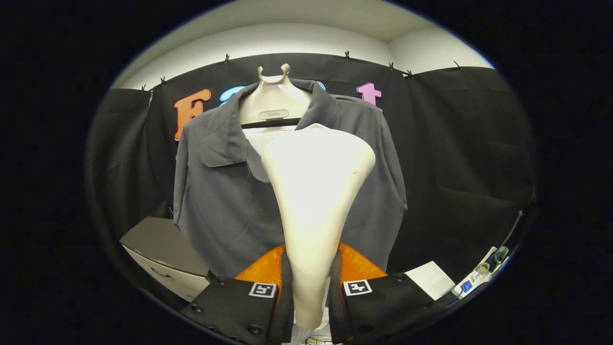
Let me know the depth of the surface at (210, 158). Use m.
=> Roughly 0.220 metres.
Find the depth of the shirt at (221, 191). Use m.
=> Roughly 0.233 metres.
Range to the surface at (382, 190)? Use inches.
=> The camera is 10.8 inches from the surface at (382, 190).
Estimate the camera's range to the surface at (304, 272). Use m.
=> About 0.097 metres.
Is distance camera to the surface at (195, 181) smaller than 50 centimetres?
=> yes
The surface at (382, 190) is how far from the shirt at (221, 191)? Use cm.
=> They're about 29.1 centimetres apart.
